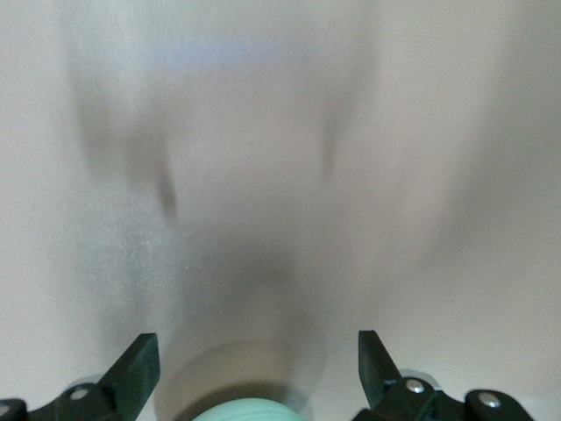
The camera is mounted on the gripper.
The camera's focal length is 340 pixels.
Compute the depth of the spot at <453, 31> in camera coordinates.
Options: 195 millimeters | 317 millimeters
195 millimeters

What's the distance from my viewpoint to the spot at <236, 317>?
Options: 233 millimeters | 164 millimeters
233 millimeters

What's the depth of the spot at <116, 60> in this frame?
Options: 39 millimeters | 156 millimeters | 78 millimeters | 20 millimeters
156 millimeters

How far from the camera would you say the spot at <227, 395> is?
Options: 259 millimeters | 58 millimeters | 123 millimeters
259 millimeters

